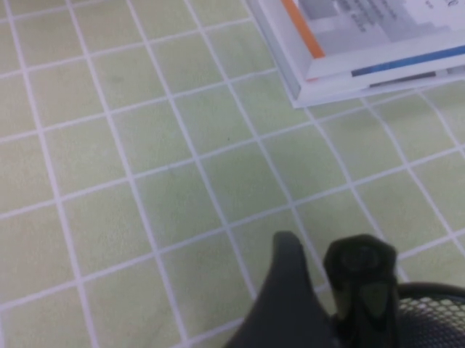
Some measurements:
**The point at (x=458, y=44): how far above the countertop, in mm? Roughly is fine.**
26 millimetres

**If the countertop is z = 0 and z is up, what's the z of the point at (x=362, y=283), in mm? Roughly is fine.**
128 millimetres

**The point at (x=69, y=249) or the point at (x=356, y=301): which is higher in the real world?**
the point at (x=356, y=301)

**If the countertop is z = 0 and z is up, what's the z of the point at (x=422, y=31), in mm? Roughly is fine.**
34 millimetres

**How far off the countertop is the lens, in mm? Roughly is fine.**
223 millimetres

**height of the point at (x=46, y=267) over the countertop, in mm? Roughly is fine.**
0 millimetres

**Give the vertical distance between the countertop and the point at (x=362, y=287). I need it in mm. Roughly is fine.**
128 millimetres

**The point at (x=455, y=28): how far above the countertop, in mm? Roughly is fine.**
34 millimetres

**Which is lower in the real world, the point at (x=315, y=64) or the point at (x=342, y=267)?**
the point at (x=315, y=64)

